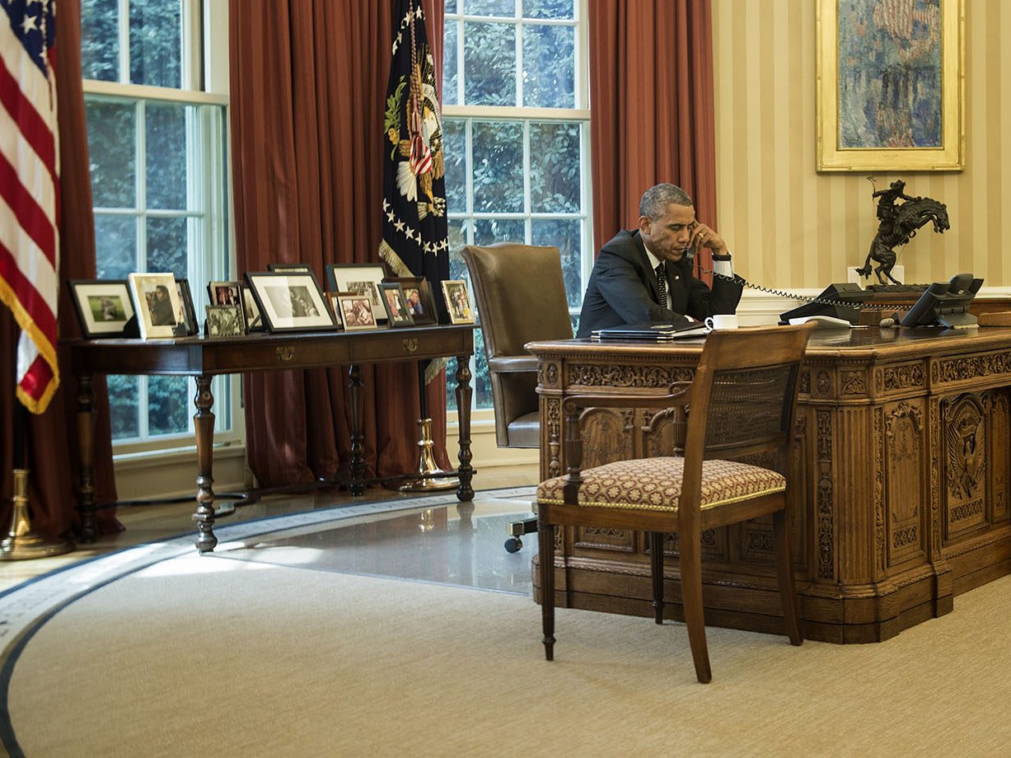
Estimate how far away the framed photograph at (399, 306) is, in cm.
615.2
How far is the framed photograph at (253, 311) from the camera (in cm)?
564.1
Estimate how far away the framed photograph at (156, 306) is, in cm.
535.9
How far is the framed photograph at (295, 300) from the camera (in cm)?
570.7
